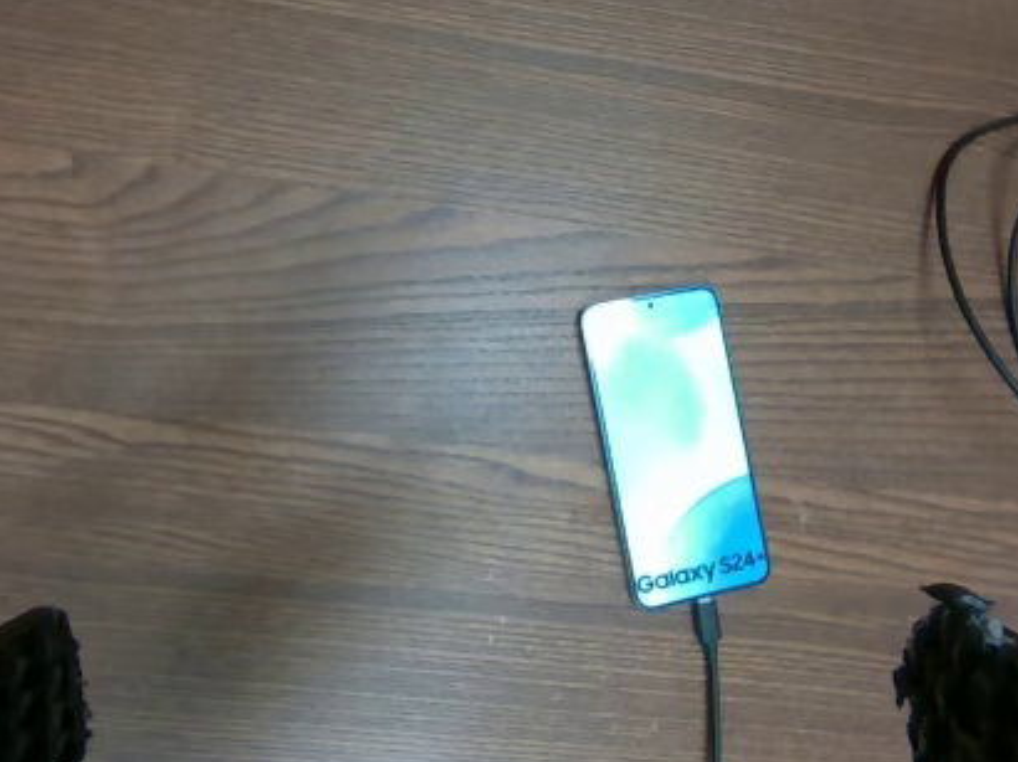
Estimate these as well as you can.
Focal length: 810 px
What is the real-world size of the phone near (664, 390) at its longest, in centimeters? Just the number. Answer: 15.8
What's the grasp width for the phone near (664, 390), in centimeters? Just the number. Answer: 7.4
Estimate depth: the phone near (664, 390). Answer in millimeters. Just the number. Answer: 414
